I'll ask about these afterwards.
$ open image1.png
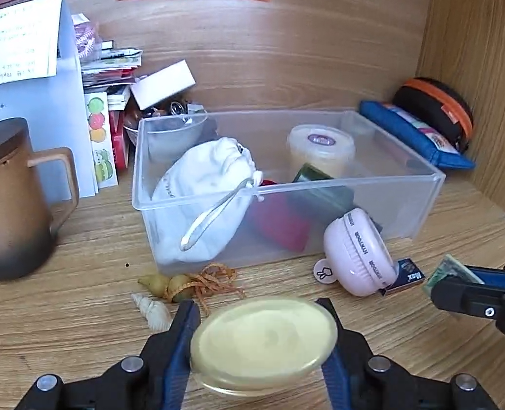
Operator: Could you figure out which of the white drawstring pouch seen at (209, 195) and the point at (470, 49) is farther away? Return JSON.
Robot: {"value": "point at (470, 49)"}
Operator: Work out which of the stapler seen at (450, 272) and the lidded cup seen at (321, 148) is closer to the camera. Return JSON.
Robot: {"value": "stapler"}
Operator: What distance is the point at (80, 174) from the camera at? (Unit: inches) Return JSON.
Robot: {"value_in": 11.2}
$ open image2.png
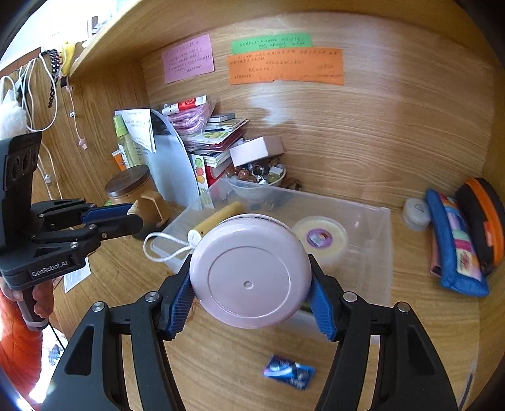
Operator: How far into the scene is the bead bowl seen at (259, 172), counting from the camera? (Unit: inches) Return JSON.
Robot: {"value_in": 13.1}
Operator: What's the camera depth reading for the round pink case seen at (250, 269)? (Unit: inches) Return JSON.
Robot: {"value_in": 3.5}
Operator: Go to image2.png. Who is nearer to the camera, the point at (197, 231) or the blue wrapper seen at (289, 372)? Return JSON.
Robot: {"value": "blue wrapper seen at (289, 372)"}
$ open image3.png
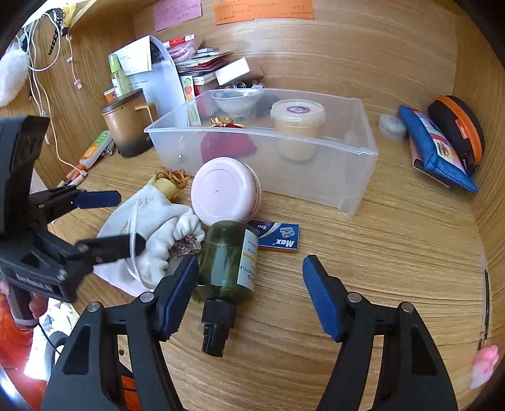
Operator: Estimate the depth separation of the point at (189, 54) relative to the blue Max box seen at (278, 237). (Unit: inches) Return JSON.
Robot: {"value_in": 4.4}
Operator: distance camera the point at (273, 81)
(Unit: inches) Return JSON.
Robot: {"value_in": 13.8}
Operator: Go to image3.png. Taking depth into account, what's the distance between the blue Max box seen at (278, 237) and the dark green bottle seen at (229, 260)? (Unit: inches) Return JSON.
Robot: {"value_in": 2.3}
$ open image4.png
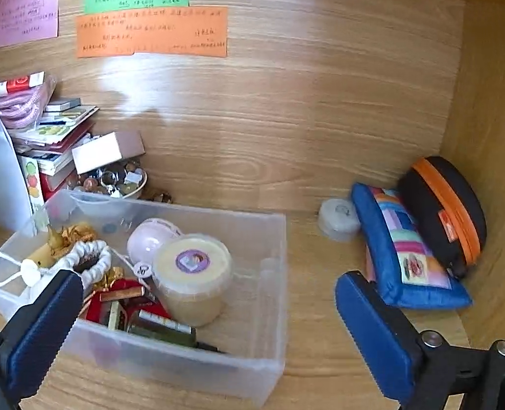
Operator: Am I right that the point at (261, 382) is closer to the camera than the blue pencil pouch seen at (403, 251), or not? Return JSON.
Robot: {"value": true}
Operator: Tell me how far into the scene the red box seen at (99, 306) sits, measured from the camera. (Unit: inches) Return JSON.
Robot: {"value_in": 9.4}
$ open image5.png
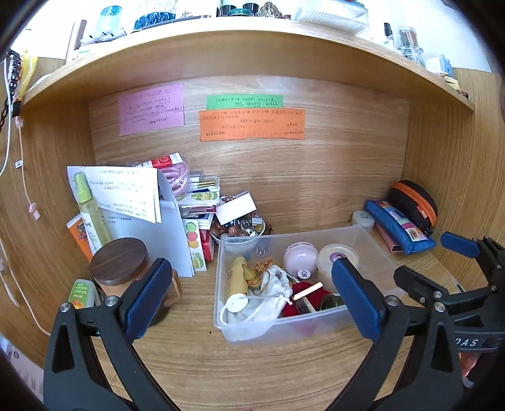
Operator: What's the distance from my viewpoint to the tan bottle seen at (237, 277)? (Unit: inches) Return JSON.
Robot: {"value_in": 10.3}
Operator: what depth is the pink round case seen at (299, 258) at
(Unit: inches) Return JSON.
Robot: {"value_in": 11.5}
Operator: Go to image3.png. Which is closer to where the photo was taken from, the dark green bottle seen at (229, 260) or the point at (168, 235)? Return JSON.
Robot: {"value": "dark green bottle seen at (229, 260)"}
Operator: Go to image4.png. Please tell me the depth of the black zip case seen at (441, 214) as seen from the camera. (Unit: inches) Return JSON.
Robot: {"value_in": 10.9}
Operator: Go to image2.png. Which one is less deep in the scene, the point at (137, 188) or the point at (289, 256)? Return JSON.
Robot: {"value": "point at (289, 256)"}
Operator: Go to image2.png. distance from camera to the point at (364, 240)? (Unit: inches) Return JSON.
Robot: {"value_in": 9.6}
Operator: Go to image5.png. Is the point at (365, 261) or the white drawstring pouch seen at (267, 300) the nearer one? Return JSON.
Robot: {"value": "white drawstring pouch seen at (267, 300)"}
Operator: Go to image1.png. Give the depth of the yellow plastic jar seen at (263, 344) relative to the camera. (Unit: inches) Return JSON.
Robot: {"value_in": 3.5}
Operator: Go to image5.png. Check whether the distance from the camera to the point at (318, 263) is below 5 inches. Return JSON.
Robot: {"value": false}
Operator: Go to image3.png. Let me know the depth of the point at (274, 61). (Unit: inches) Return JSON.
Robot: {"value_in": 12.4}
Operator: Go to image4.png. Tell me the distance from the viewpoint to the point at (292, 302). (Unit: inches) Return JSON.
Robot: {"value_in": 12.0}
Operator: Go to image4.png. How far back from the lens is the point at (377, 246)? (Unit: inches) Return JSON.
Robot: {"value_in": 12.2}
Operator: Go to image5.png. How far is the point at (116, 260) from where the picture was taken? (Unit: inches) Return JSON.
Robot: {"value_in": 7.7}
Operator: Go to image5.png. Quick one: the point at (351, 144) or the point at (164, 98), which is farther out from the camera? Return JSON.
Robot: {"value": "point at (351, 144)"}
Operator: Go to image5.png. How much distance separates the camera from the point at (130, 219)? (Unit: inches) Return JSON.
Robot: {"value_in": 10.8}
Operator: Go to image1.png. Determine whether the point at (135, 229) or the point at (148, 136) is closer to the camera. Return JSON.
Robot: {"value": "point at (135, 229)"}
